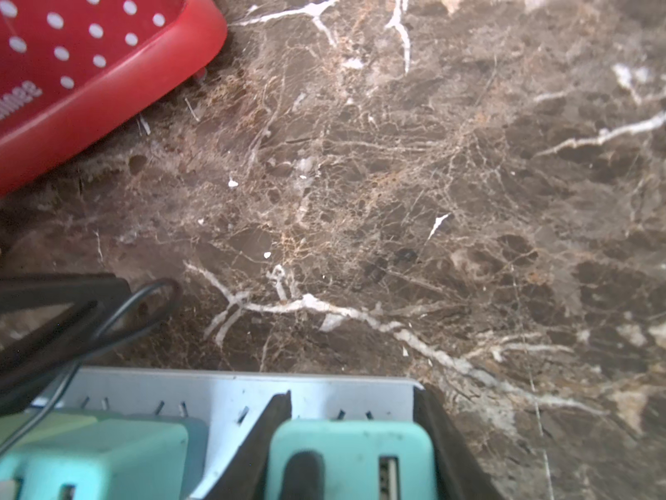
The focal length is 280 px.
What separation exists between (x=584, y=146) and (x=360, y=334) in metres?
0.16

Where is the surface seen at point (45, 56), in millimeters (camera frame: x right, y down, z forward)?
(-169, -107, 176)

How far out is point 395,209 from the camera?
163mm

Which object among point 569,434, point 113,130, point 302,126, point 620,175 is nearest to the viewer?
point 569,434

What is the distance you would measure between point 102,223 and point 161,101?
3.97 inches

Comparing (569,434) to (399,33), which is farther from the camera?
(399,33)

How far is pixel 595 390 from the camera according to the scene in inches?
4.61

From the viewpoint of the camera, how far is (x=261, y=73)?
0.22 m

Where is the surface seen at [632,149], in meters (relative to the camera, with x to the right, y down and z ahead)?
(0.161, -0.051, 0.140)

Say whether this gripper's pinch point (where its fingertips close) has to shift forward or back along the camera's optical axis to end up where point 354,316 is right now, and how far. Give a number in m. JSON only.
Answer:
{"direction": "forward", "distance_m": 0.056}

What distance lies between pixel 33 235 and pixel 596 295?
36.7cm

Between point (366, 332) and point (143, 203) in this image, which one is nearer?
point (366, 332)

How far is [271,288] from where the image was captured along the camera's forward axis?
167 mm

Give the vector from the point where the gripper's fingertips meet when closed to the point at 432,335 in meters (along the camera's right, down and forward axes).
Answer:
(0.044, -0.010, 0.044)

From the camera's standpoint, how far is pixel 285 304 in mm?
163

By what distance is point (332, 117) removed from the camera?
191mm

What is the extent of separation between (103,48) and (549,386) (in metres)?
0.31

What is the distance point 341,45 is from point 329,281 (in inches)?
6.54

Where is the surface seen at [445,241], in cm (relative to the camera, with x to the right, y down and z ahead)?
(6.2, -0.4, 15.0)

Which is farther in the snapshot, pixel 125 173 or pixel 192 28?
pixel 125 173

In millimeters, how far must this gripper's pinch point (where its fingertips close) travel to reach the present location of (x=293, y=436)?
35

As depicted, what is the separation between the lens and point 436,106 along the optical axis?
6.89 inches

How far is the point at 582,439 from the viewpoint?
0.11 m

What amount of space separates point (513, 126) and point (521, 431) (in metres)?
0.15

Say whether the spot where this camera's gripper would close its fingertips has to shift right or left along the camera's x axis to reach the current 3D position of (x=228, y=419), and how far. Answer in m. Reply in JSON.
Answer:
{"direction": "left", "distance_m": 0.050}

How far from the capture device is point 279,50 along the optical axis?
0.22 metres

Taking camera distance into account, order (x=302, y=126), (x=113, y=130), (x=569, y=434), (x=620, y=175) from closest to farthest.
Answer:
1. (x=569, y=434)
2. (x=620, y=175)
3. (x=302, y=126)
4. (x=113, y=130)
